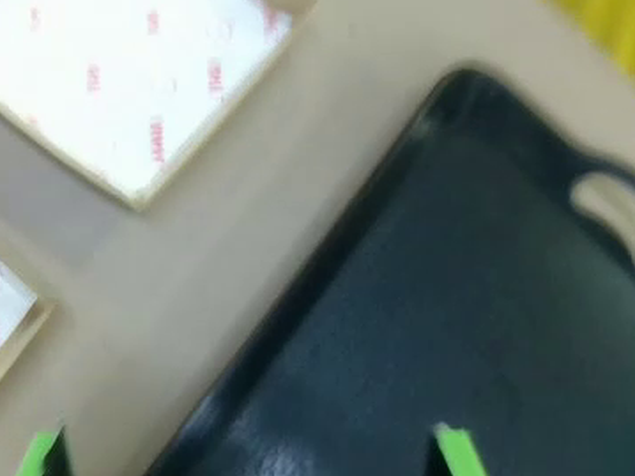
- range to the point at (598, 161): 34.1 cm.
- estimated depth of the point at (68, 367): 27.3 cm.
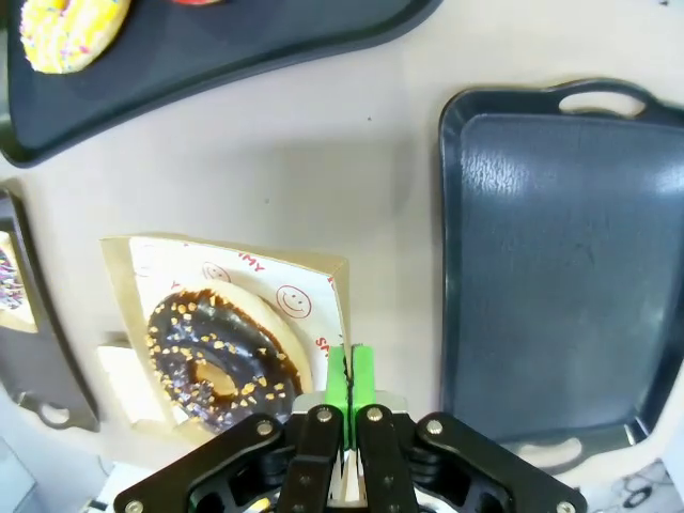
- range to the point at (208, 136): 31.4 cm.
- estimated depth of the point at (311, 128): 30.1 cm.
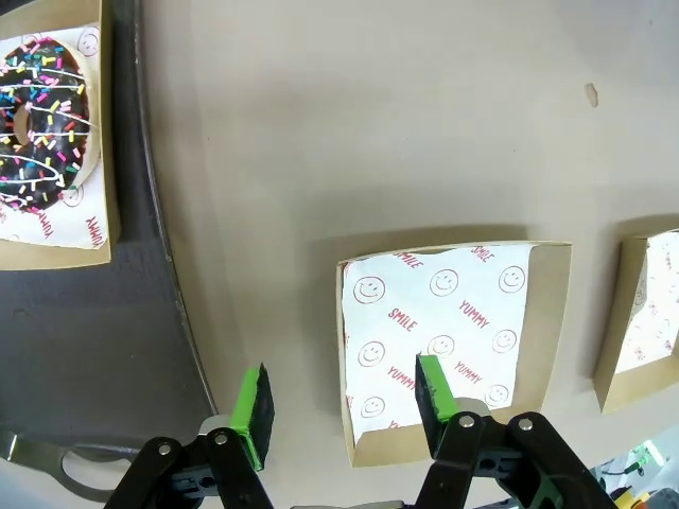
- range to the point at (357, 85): 18.4 cm.
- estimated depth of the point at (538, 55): 18.0 cm.
